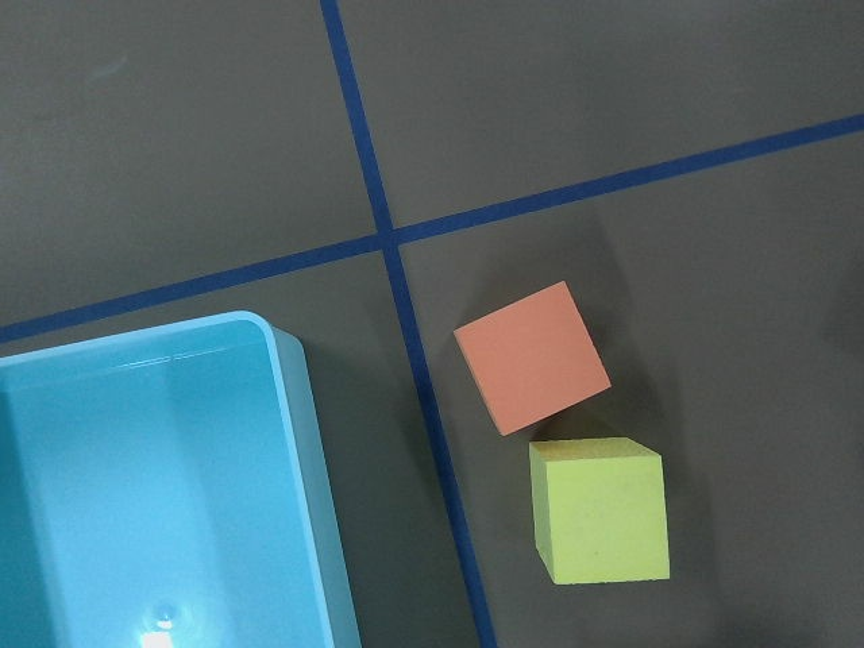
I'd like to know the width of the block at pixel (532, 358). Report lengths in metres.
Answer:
0.064 m
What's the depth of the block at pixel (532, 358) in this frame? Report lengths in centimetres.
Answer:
32.7 cm
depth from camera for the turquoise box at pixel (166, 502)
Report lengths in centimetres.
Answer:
38.5 cm
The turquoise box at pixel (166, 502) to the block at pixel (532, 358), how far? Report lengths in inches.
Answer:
9.5 in
